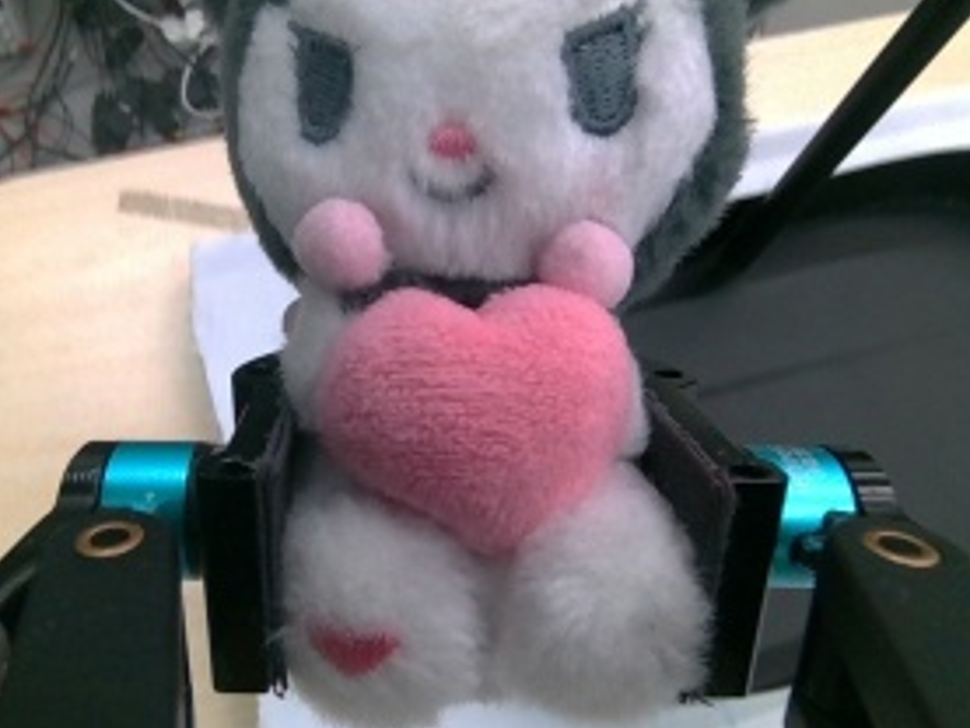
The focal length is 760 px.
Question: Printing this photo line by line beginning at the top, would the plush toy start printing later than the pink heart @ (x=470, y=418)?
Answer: no

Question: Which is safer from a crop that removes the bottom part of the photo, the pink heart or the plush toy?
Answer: the plush toy

